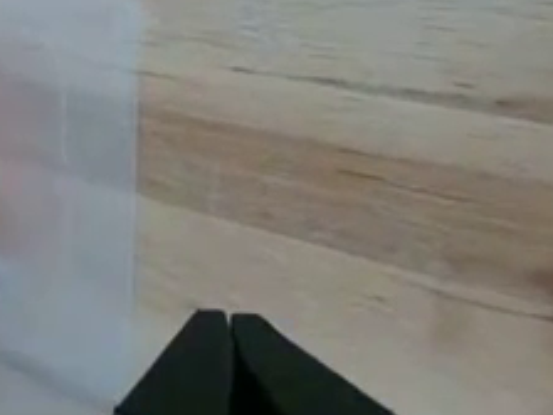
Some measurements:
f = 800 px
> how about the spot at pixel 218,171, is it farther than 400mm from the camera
No
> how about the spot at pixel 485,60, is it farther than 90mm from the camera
Yes
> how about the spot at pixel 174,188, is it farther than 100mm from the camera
Yes
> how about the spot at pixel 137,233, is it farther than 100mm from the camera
Yes
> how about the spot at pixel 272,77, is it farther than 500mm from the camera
No
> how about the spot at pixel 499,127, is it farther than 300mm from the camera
No
